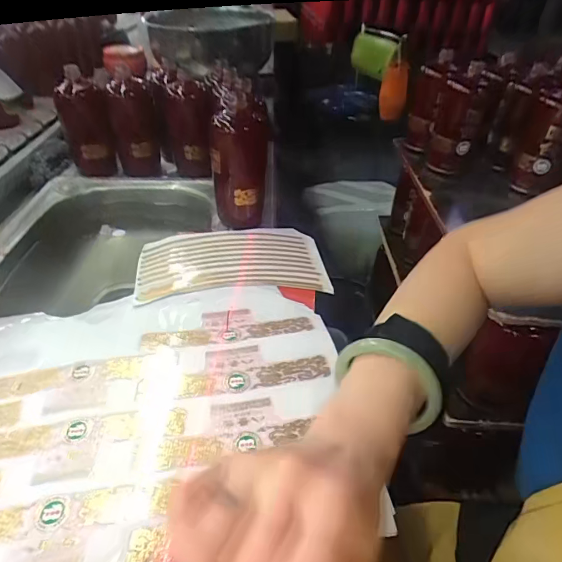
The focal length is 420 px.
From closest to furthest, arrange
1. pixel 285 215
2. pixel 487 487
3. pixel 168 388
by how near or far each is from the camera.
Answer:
pixel 168 388 < pixel 487 487 < pixel 285 215

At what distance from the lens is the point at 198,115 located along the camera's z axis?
0.770 m

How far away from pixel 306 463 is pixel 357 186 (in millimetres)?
1326

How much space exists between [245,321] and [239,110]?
0.303 metres

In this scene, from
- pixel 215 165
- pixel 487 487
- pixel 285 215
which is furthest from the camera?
pixel 285 215

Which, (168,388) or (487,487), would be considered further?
(487,487)

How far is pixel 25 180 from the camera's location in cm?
77.8

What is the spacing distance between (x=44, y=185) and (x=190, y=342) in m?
0.545

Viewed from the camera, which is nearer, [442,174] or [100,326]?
[100,326]

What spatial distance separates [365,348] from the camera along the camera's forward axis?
0.294 m

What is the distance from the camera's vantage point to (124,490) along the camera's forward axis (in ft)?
1.100

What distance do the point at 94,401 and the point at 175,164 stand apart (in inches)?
22.46

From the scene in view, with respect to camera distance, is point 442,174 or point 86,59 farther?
point 86,59

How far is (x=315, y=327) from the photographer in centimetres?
48.6

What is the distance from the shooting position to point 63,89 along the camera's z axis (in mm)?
740

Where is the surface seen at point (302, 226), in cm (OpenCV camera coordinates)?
(6.5, -16.1, 125.5)

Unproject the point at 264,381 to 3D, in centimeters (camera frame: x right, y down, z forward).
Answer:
(-1.7, 10.0, 41.6)

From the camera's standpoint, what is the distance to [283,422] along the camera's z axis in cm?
38.4

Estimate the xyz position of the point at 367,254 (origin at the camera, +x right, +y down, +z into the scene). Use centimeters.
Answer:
(27.1, -8.4, 131.4)

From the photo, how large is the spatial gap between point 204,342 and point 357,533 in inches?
12.44

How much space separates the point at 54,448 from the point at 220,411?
0.470ft

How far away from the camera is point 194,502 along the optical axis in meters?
0.174

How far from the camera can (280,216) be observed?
118.1 centimetres
